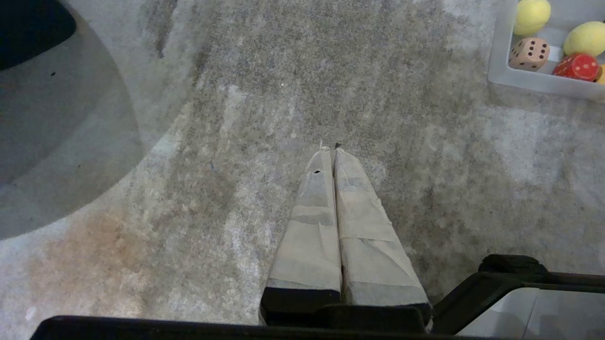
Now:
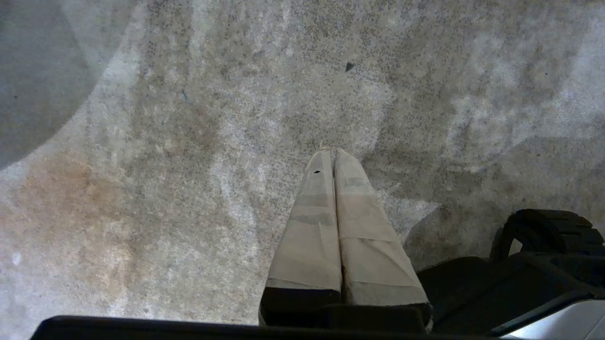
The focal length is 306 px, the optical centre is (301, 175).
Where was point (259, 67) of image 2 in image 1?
[270, 145]
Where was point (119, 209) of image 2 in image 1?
[140, 261]
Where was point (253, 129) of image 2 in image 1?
[263, 191]
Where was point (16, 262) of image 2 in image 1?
[28, 318]
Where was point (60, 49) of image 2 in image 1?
[123, 132]
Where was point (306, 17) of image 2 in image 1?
[306, 112]
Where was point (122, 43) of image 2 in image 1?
[170, 128]
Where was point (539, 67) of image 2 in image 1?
[475, 147]
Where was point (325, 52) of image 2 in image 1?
[319, 136]
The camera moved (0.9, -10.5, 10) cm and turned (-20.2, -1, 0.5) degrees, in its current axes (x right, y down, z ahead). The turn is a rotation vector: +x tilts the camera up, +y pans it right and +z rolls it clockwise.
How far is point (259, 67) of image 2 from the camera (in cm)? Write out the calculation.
In image 1: (270, 145)
Lens distortion: small
Without the rotation = (270, 145) rotated by (20.2, 1, -0.5) degrees = (272, 28)
Disparity in y = 28 - 67 = -39 px
Pixels from centre = 28 - 175 = -147 px
Depth = (focal length * move down - pixels from centre * move ahead) / disparity = (306 * (-10.5) - (-147) * 10) / (-39) = (-3213 - (-1470)) / (-39) = -1743 / (-39) = 44.7 cm
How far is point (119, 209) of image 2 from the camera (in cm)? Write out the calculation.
In image 1: (140, 261)
Lens distortion: small
Without the rotation = (140, 261) rotated by (20.2, 1, -0.5) degrees = (152, 152)
Disparity in y = 152 - 209 = -57 px
Pixels from centre = 152 - 175 = -23 px
Depth = (focal length * move down - pixels from centre * move ahead) / disparity = (306 * (-10.5) - (-23) * 10) / (-57) = (-3213 - (-230)) / (-57) = -2983 / (-57) = 52.3 cm
